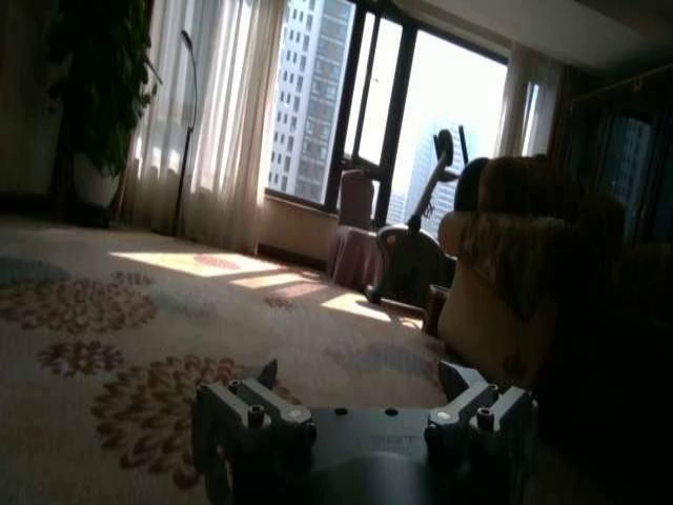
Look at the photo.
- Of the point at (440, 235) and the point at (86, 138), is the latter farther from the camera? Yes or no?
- yes
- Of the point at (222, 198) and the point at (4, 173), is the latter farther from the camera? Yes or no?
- no
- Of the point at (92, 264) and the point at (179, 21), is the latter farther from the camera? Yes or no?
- yes
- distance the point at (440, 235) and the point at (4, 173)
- 3.03 meters
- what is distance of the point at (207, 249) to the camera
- 3.10 meters
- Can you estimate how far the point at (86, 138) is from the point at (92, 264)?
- 1.09 meters
